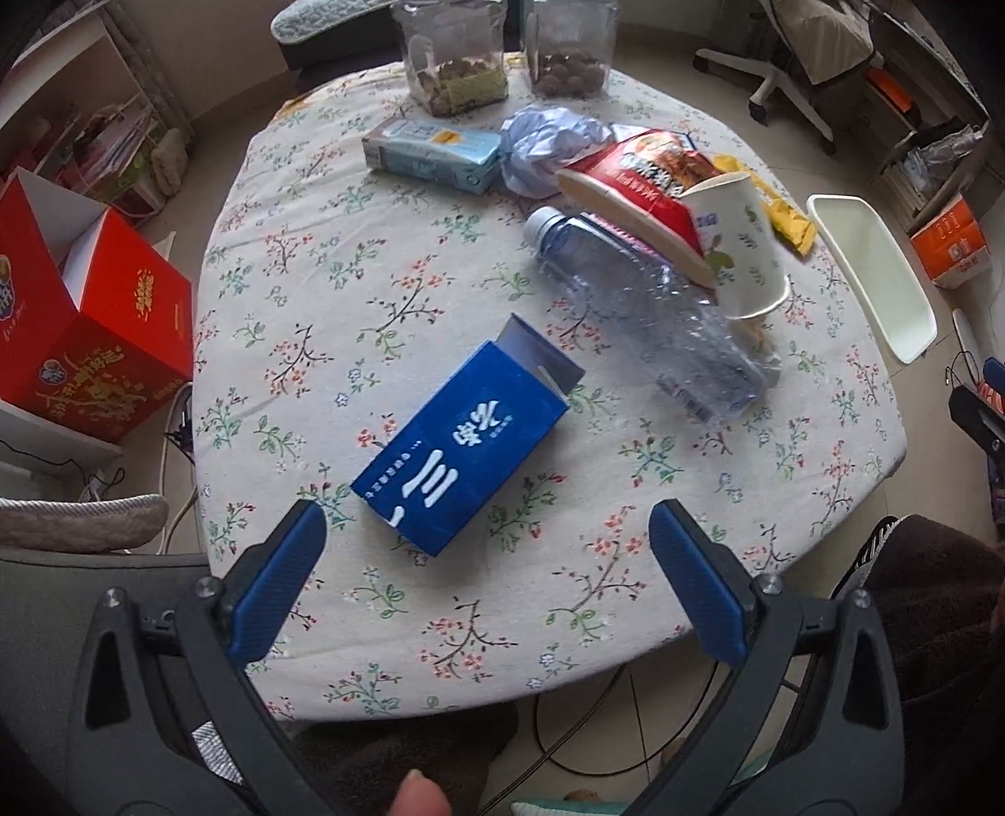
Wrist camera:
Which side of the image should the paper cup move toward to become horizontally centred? left
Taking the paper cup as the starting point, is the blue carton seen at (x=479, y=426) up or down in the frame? down
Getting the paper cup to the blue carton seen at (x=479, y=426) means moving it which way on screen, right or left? left
